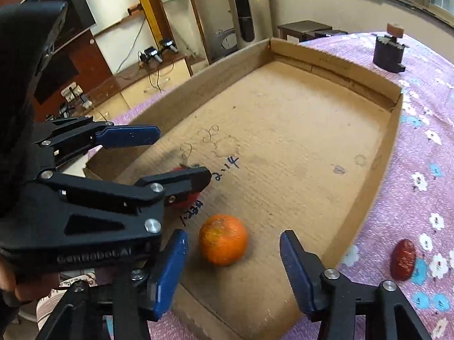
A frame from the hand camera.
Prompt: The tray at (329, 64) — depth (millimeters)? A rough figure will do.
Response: ~228 millimetres

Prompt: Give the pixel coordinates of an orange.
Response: (223, 244)

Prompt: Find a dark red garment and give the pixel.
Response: I can't tell, because I don't see any dark red garment.

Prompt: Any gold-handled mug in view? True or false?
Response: False

